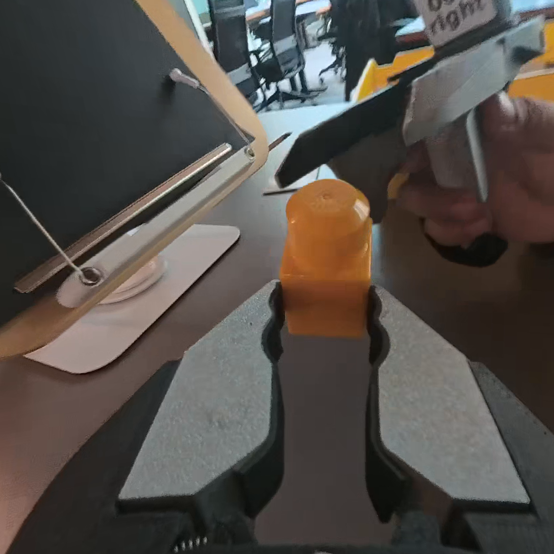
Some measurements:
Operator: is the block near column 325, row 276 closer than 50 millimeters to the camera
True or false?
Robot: False
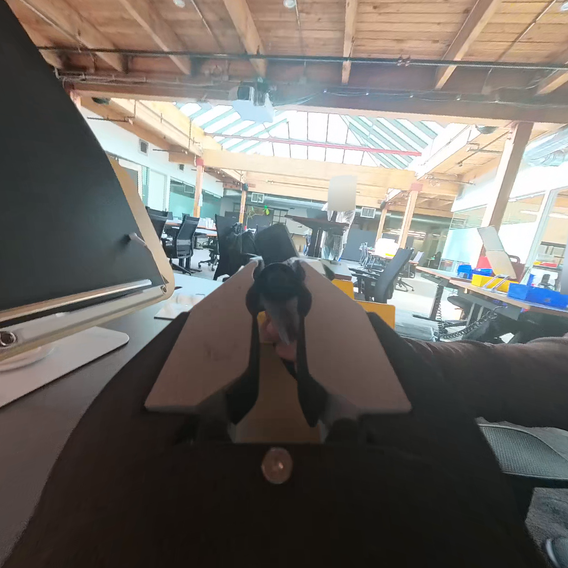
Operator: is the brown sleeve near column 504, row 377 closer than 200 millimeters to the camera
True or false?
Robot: False
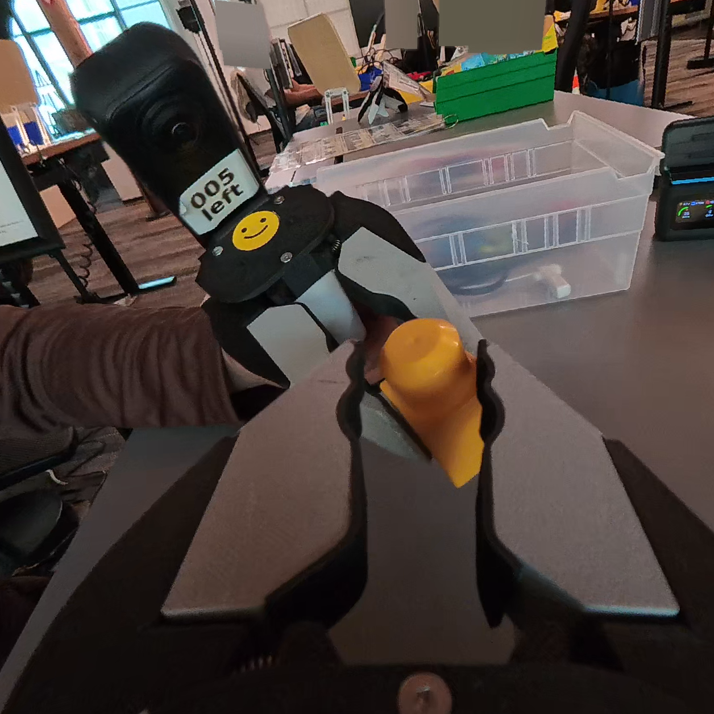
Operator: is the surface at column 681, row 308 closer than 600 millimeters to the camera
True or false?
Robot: True
